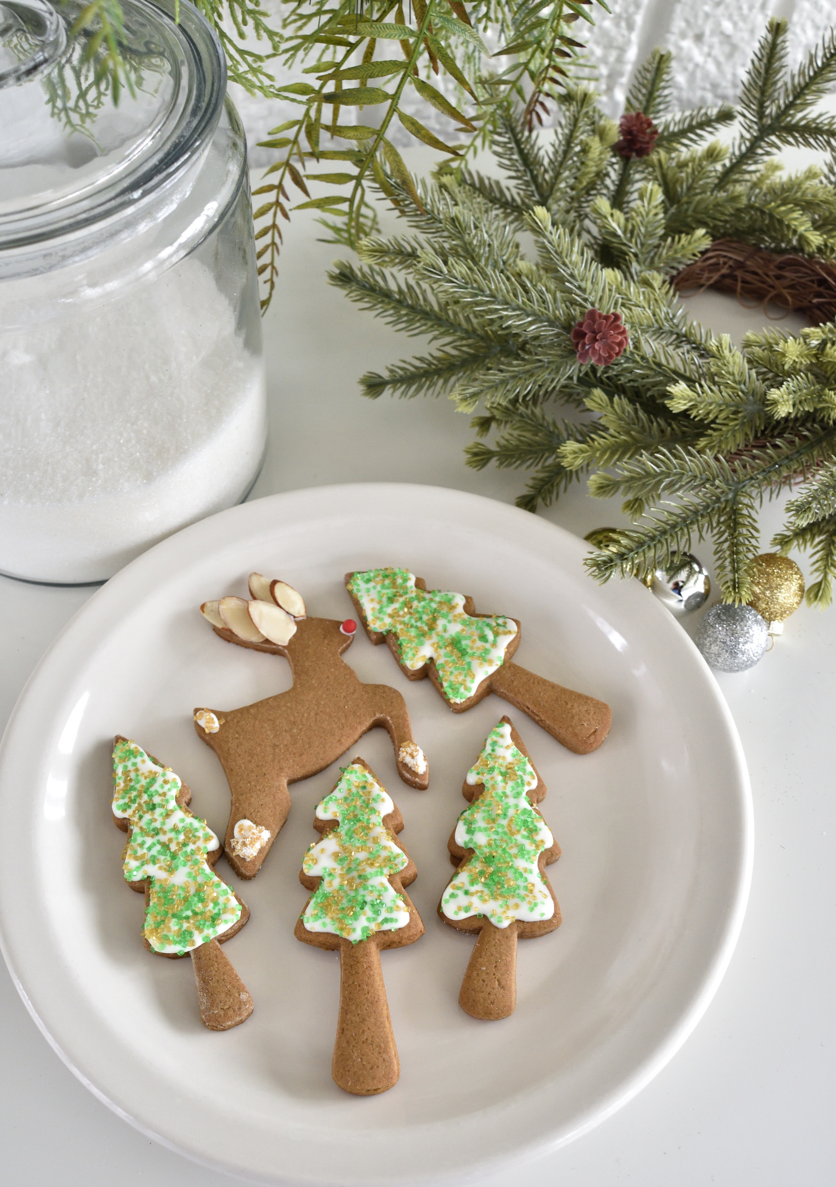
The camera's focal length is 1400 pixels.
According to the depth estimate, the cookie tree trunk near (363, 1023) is 472 mm from the camera.
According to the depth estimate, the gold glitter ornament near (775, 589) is 558 mm from the camera.
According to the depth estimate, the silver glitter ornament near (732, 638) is 546 mm from the camera.
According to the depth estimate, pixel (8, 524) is 534 mm from the camera.
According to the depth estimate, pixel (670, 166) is 635 mm from the camera.
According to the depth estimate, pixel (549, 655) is 559 mm from the camera.
